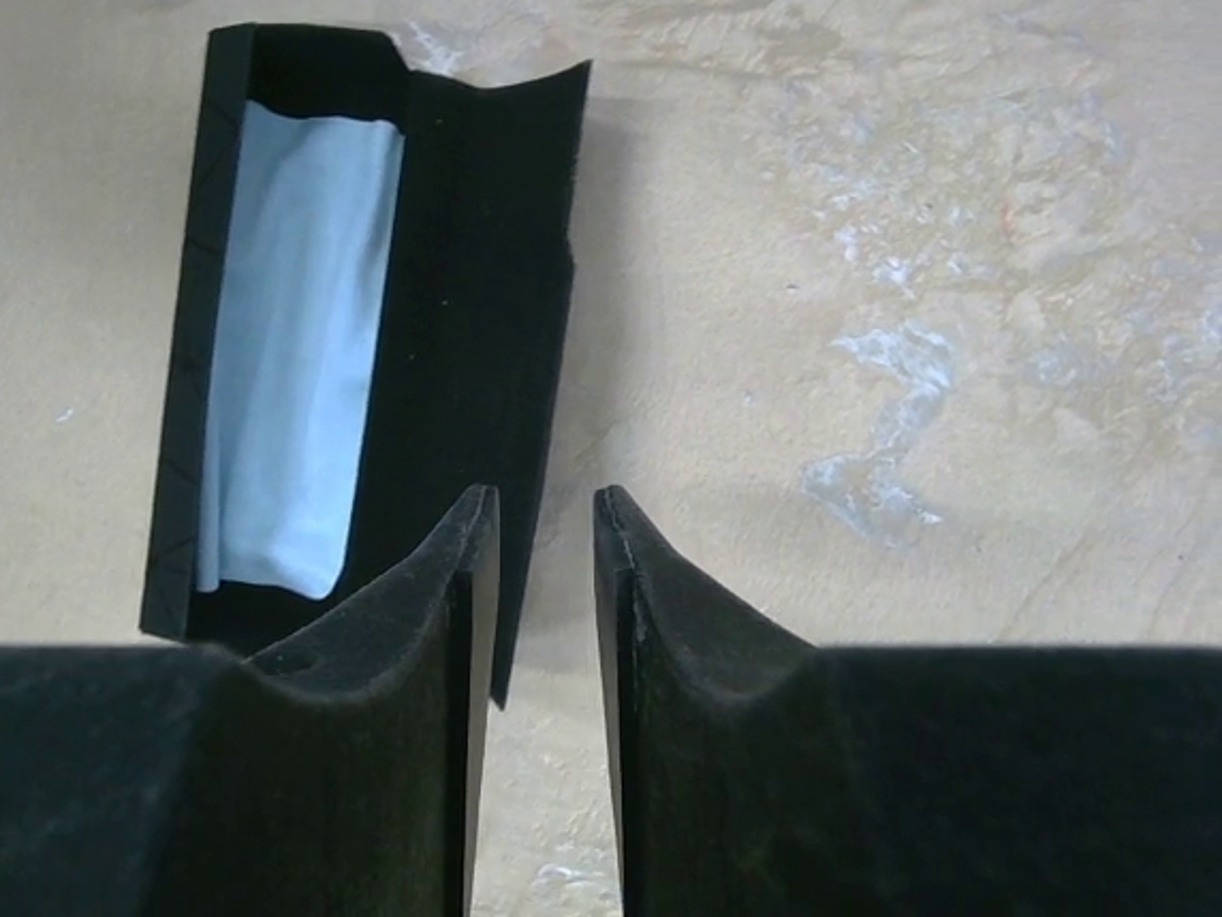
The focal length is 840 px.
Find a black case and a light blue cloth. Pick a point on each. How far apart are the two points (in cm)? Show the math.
Black case: at (479, 266), depth ≈ 22.7 cm
Light blue cloth: at (298, 319), depth ≈ 23.8 cm
Offset across the image ≈ 5.4 cm
Depth offset = 23.8 - 22.7 = 1.1 cm
Total distance = sqrt(offset across the image^2 + depth offset^2) = sqrt(5.4^2 + 1.1^2) = 5.5 cm
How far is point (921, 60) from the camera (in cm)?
22.5
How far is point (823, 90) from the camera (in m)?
0.23
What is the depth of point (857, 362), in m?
0.23
